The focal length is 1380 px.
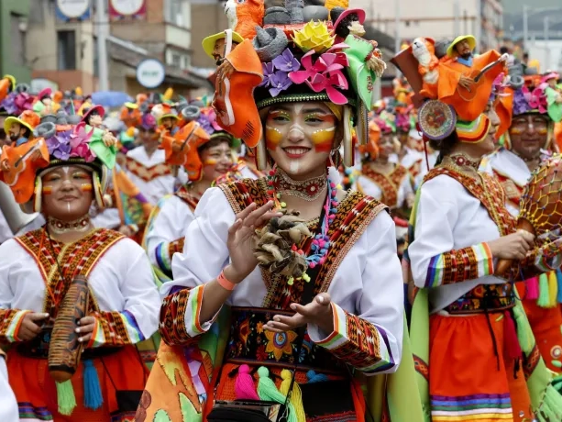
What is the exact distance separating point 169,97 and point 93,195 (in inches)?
275

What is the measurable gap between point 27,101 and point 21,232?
2023 millimetres

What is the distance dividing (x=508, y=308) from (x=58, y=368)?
2.17m

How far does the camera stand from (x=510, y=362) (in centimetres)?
670

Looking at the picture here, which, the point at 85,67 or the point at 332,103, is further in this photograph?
the point at 85,67

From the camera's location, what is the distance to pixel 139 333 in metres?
6.59

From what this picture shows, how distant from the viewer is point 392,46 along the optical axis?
68348mm

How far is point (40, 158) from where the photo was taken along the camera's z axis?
6890mm

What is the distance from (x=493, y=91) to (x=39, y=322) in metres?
2.57

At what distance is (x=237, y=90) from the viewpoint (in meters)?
4.67

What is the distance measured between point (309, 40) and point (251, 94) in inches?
10.6

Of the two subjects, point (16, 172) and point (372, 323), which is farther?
point (16, 172)

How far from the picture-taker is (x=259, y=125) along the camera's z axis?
474 cm

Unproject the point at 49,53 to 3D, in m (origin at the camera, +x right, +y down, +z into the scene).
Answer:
(-7.11, -4.84, 42.67)

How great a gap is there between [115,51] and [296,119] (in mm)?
42581

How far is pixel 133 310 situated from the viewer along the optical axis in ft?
21.7

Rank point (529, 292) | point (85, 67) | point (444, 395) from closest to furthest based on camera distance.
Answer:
1. point (444, 395)
2. point (529, 292)
3. point (85, 67)

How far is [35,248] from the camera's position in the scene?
6.76 metres

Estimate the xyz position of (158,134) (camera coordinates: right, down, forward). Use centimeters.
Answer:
(-107, -67, 1208)

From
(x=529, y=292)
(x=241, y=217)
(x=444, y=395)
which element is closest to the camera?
(x=241, y=217)

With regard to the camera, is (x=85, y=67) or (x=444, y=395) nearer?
(x=444, y=395)

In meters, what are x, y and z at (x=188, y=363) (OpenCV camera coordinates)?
(-0.32, 0.53, 4.76)

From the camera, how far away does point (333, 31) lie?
4.79 metres
